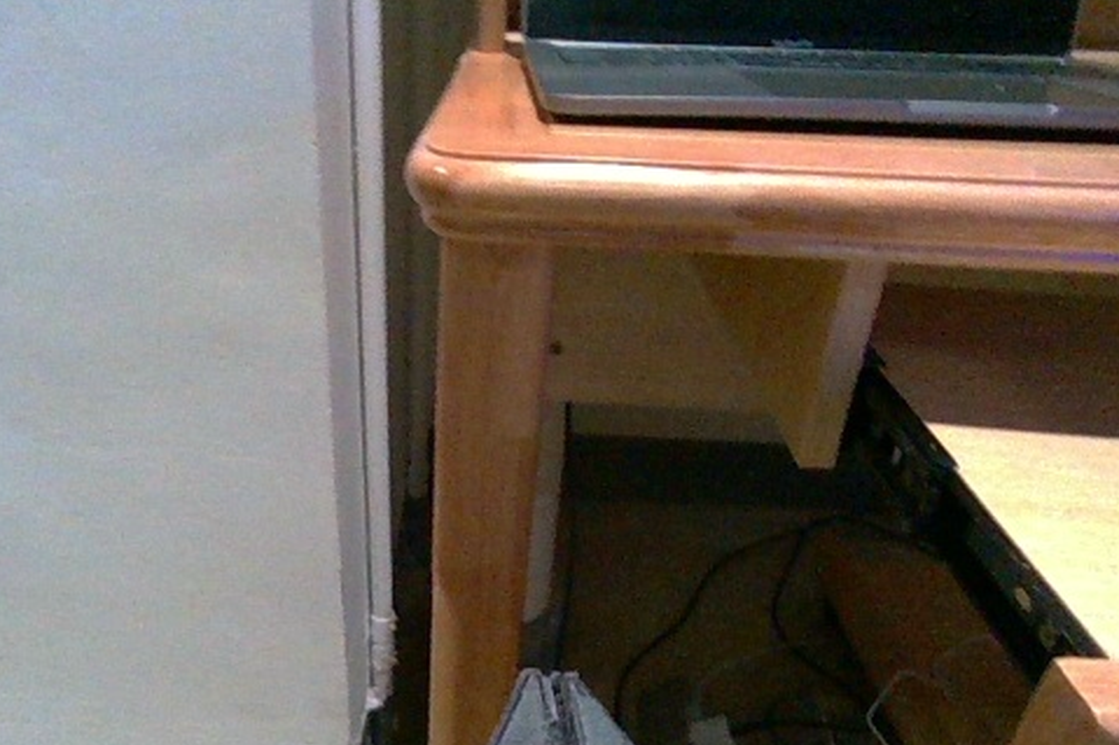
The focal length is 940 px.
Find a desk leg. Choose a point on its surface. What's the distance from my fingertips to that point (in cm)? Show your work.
Where the fingertips would meet: pixel (543, 707), depth ≈ 10.2 cm
Desk leg: pixel (496, 286), depth ≈ 31.4 cm
Ahead = object depth − fingertip depth = 31.4 − 10.2 = 21.2 cm
Right of the fingertips ≈ 0.3 cm
Down from the fingertips ≈ -9.7 cm
Distance = √(ahead² + right² + down²) = √(21.2² + 0.3² + (-9.7)²) = 23.3 cm
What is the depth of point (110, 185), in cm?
60.2
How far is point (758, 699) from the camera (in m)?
1.139
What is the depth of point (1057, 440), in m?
0.303
